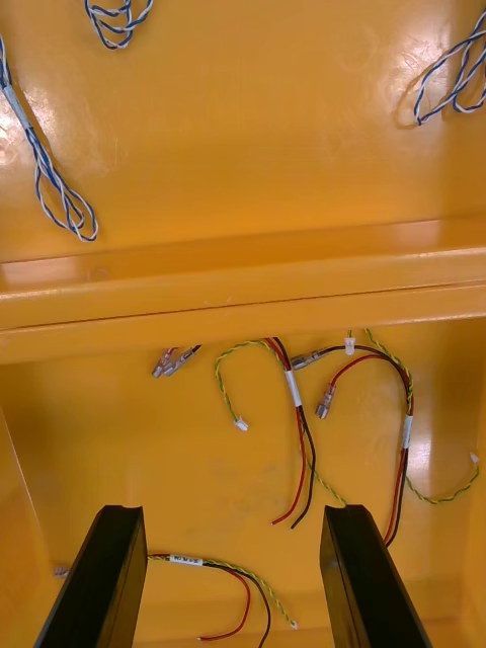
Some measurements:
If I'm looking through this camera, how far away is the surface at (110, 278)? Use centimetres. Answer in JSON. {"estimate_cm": 16.1}
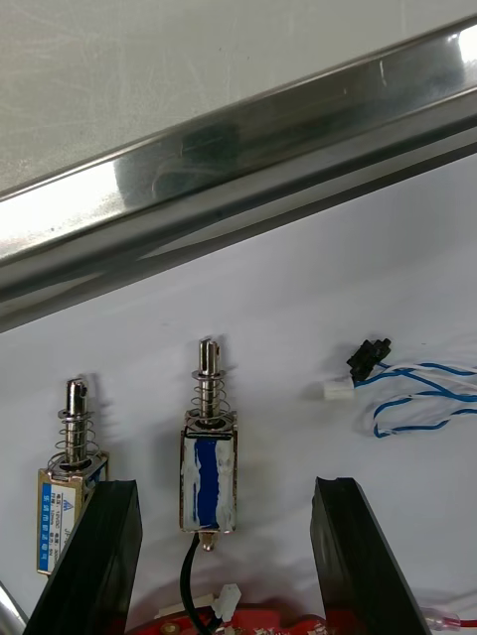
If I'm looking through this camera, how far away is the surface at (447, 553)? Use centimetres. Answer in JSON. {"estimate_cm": 13.6}
